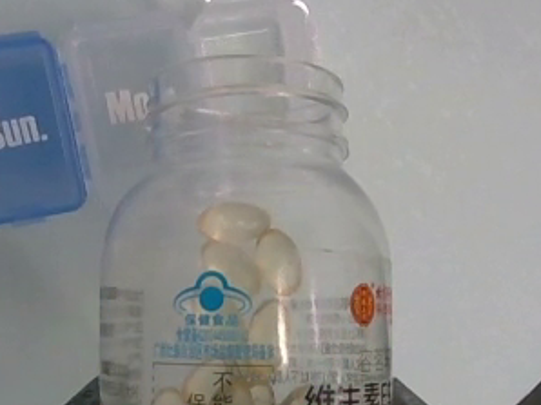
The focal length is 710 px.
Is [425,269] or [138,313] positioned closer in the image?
[138,313]

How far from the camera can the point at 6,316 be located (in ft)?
0.595

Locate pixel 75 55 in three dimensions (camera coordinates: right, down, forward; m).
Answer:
(-0.043, -0.032, 0.162)

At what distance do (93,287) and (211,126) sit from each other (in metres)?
0.086

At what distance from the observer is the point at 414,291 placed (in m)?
0.205

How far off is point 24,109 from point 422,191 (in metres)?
0.108

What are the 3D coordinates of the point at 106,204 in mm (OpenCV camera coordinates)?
(-43, 1, 185)

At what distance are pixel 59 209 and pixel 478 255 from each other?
0.119 metres

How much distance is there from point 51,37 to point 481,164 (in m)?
0.121

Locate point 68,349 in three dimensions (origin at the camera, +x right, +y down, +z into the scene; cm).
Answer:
(-5.4, 3.9, 18.5)

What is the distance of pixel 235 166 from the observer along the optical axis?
11.4cm

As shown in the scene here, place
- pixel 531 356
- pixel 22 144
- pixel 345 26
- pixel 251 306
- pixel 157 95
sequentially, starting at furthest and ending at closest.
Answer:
pixel 531 356
pixel 345 26
pixel 22 144
pixel 157 95
pixel 251 306

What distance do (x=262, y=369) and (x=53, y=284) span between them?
99 millimetres

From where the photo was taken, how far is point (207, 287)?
0.104 metres

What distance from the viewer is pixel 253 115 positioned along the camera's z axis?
117mm

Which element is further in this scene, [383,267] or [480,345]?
[480,345]

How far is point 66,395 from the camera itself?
186 mm

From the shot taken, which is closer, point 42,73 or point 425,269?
point 42,73

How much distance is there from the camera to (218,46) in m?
0.187

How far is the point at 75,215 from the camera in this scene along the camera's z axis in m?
0.183

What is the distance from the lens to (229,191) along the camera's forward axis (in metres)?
0.111

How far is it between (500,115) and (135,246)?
0.130 metres

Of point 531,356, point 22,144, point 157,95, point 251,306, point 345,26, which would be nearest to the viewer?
point 251,306
